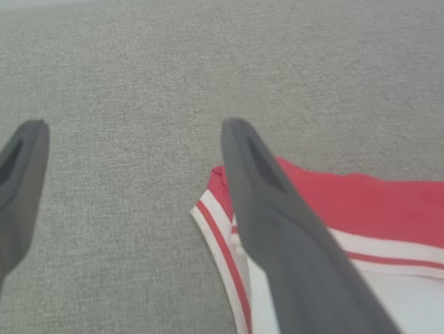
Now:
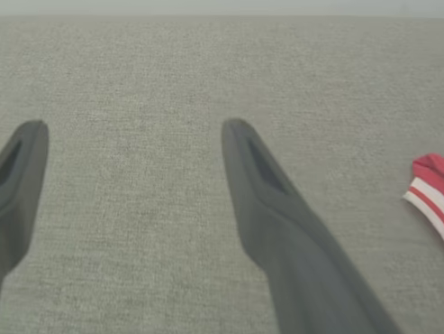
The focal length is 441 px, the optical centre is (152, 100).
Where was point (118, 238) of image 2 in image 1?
[70, 310]
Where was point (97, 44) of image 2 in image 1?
[12, 56]
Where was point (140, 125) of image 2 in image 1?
[75, 159]
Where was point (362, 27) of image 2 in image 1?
[287, 1]
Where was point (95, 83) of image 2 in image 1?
[17, 110]
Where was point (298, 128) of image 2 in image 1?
hidden
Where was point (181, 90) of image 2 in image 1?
[113, 107]
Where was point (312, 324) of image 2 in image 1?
on the gripper
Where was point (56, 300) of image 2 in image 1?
out of view
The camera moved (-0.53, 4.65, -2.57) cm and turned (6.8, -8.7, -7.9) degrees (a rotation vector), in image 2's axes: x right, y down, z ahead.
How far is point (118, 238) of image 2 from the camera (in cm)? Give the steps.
Same point in image 1: (70, 310)
Lens distortion: small
With the camera's turn undone = (70, 310) rotated by (-6.8, 8.7, 7.9) degrees = (102, 363)
Shift in y = 363 − 238 = 125 px
Pixels from centre = 363 − 100 = 263 px
Depth = (focal length × move down − pixels from centre × move ahead) / shift = (441 × 4.65 − 263 × (-2.57)) / 125 = (2050.65 − (-675.91)) / 125 = 2726.56 / 125 = 21.8 cm
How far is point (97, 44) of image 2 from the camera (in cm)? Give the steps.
Same point in image 1: (12, 56)
Lens distortion: small
With the camera's turn undone = (12, 56) rotated by (-6.8, 8.7, 7.9) degrees = (87, 95)
Shift in y = 95 − 44 = 51 px
Pixels from centre = 95 − 100 = -5 px
Depth = (focal length × move down − pixels from centre × move ahead) / shift = (441 × 4.65 − (-5) × (-2.57)) / 51 = (2050.65 − 12.85) / 51 = 2037.8 / 51 = 40.0 cm
